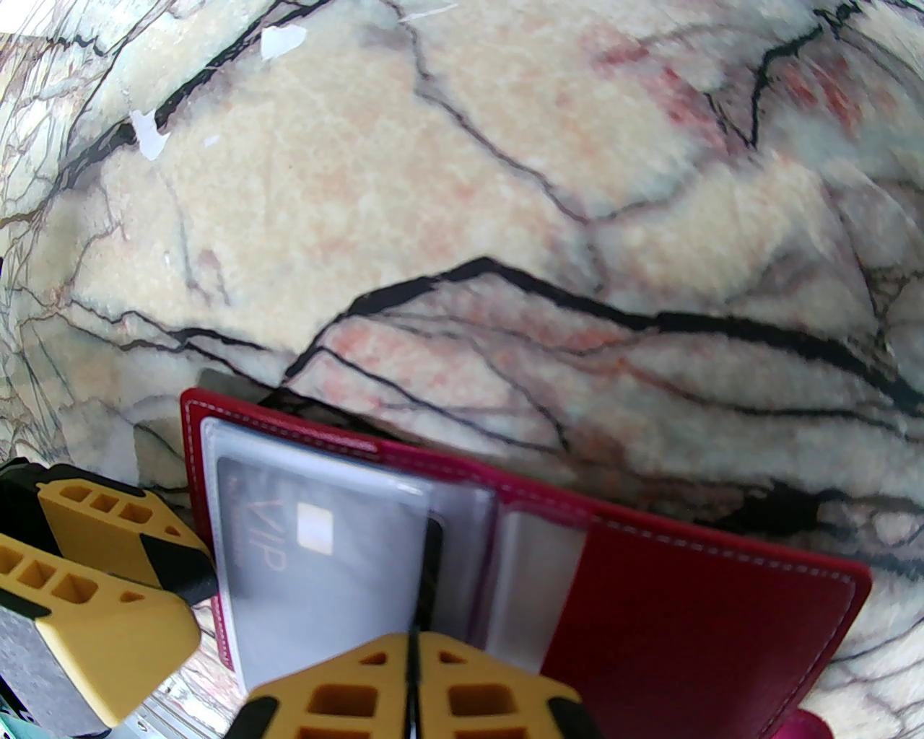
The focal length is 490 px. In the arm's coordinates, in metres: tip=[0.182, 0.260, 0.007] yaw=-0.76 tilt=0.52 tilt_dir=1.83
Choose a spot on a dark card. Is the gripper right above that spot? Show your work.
Dark card: at (425, 576)
Spot straight below the gripper: (434, 605)
Offset right in the picture ≈ -0.003 m
Offset up in the picture ≈ 0.007 m
Picture right, in the arm's axes = (cos(yaw), sin(yaw)) = (cos(-0.76), sin(-0.76)) = (0.725, -0.689)
Picture up, in the arm's axes = (-sin(yaw), cos(yaw)) = (0.689, 0.725)
Move = offset right · picture right + offset up · picture up = -0.003 · (0.725, -0.689) + 0.007 · (0.689, 0.725) = (0.003, 0.007) m
New position = tip + move = (0.182, 0.260) + (0.003, 0.007) = (0.185, 0.267) m
Distance to move = √(0.003² + 0.007²) = 0.008 m
Lined up (within 0.02 m)? 0.008 < 0.02, so yes
